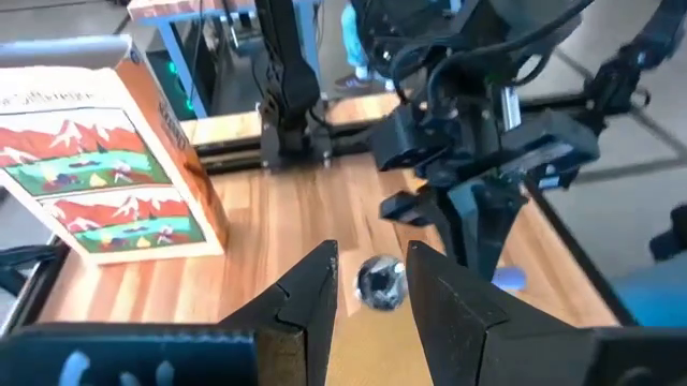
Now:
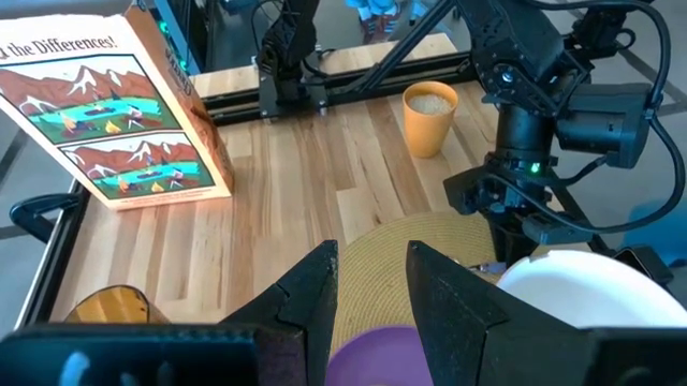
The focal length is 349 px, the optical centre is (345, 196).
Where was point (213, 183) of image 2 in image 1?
[204, 240]
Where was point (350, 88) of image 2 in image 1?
[357, 139]
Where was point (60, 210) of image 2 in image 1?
[36, 263]
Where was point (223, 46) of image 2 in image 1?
[230, 89]
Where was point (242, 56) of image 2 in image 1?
[247, 100]
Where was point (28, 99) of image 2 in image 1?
[6, 150]
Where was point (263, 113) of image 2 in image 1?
[264, 163]
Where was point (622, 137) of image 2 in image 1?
moved
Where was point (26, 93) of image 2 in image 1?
[4, 145]
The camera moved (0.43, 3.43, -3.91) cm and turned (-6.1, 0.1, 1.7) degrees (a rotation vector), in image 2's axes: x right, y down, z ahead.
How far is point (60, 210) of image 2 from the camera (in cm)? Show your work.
Same point in image 1: (36, 263)
Lens distortion: small
Corrected for the turn = (36, 263) rotated by (6.1, -0.1, -1.7) degrees = (41, 234)
Shift in y = 234 − 210 = 24 px
Pixels from centre = 234 − 196 = 38 px
Depth = (focal length × move down − pixels from centre × move ahead) / shift = (349 × 3.43 − 38 × (-3.91)) / 24 = (1197.07 − (-148.58)) / 24 = 1345.65 / 24 = 56.1 cm
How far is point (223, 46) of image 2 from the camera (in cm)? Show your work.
Same point in image 1: (230, 89)
Lens distortion: small
Corrected for the turn = (230, 89) rotated by (6.1, -0.1, -1.7) degrees = (221, 50)
Shift in y = 50 − 46 = 4 px, too small to triangulate
Depth ≈ 221.7 cm
